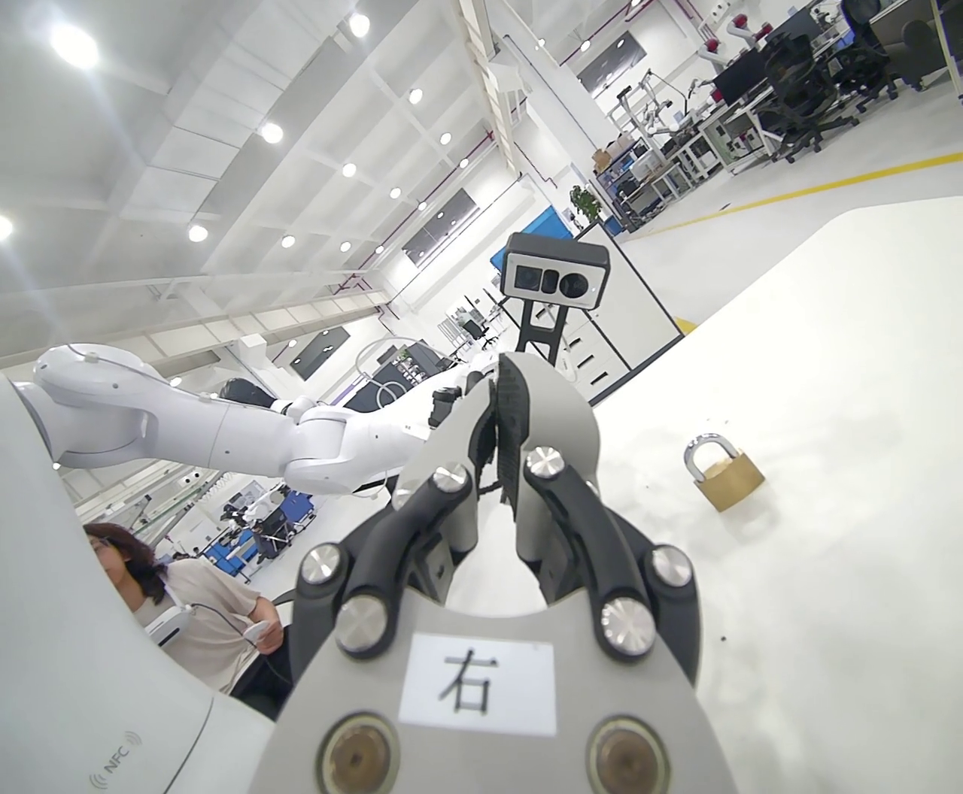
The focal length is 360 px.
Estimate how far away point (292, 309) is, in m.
5.995
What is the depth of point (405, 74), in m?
3.998
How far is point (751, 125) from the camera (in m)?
3.986
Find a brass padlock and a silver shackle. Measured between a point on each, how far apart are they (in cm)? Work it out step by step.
Brass padlock: pixel (733, 478), depth ≈ 27.6 cm
Silver shackle: pixel (697, 442), depth ≈ 28.4 cm
Offset in the image plane ≈ 3.6 cm
Depth offset = 28.4 - 27.6 = 0.8 cm
Total distance = sqrt(offset in the image plane^2 + depth offset^2) = sqrt(3.6^2 + 0.8^2) = 3.7 cm
